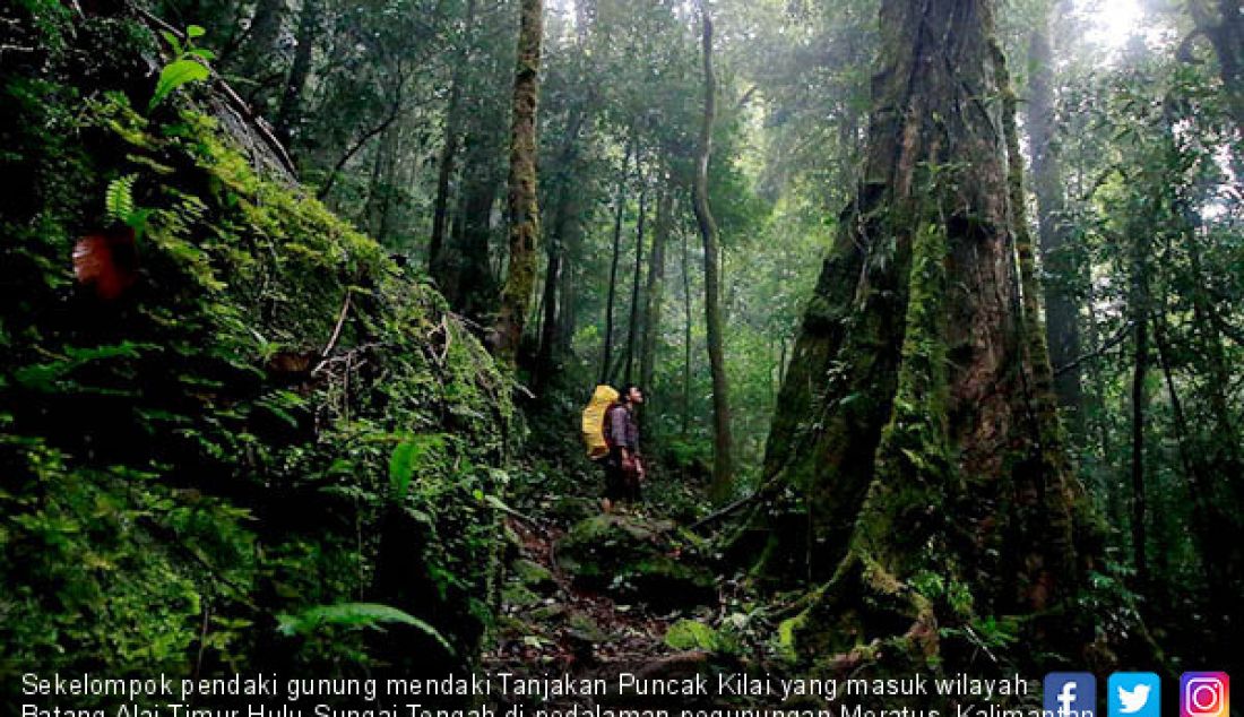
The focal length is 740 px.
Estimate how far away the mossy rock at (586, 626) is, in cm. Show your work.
Edge pixels: (566, 622), (607, 639)
True size: about 36.8 cm
Size in the image = sqrt((607 - 566)^2 + (639 - 622)^2) = 44 px
Distance = focal length * true size / size in the image = 740 * 36.8 / 44 = 618.9 cm
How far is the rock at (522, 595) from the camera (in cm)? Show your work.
Edge pixels: (501, 602), (543, 597)
True size: about 36.0 cm
Size in the image = sqrt((543 - 501)^2 + (602 - 597)^2) = 42 px
Distance = focal length * true size / size in the image = 740 * 36.0 / 42 = 634.3 cm
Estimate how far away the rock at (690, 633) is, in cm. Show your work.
Edge pixels: (664, 634), (718, 636)
True size: about 38.9 cm
Size in the image = sqrt((718 - 664)^2 + (636 - 634)^2) = 54 px
Distance = focal length * true size / size in the image = 740 * 38.9 / 54 = 533.1 cm
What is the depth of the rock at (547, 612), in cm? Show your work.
Edge pixels: (529, 614), (565, 609)
True size: about 30.8 cm
Size in the image = sqrt((565 - 529)^2 + (614 - 609)^2) = 36 px
Distance = focal length * true size / size in the image = 740 * 30.8 / 36 = 633.1 cm
